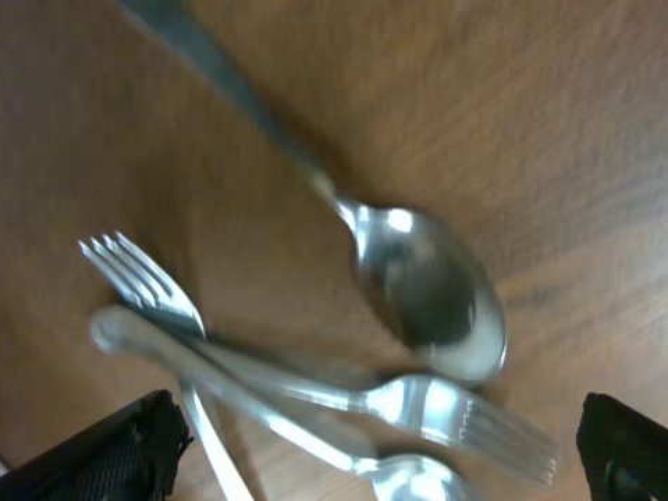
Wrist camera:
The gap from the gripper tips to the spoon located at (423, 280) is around 7.7 centimetres.
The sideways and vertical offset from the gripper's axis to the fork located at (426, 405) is 1.9 centimetres right and 6.0 centimetres down.
